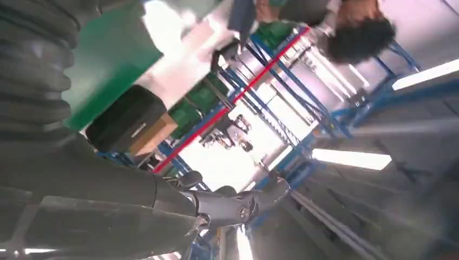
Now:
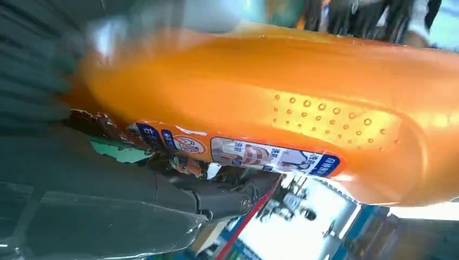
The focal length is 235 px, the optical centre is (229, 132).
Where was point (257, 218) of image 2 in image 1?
[200, 142]
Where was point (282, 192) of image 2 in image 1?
[227, 122]
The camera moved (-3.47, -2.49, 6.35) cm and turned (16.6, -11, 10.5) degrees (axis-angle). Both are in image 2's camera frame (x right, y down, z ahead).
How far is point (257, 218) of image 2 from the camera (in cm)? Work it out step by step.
Match in image 1: (200, 142)
Lens distortion: small
Without the rotation = (200, 142) rotated by (-16.6, 11, -10.5) degrees = (254, 214)
Disparity in y = 214 - 218 = -4 px, too small to triangulate
Depth by eye ≈ 346.0 cm
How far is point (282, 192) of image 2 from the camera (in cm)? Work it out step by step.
Match in image 1: (227, 122)
Lens distortion: small
Without the rotation = (227, 122) rotated by (-16.6, 11, -10.5) degrees = (278, 188)
Disparity in x = 278 - 282 = -4 px, too small to triangulate
Depth by eye ≈ 331.6 cm
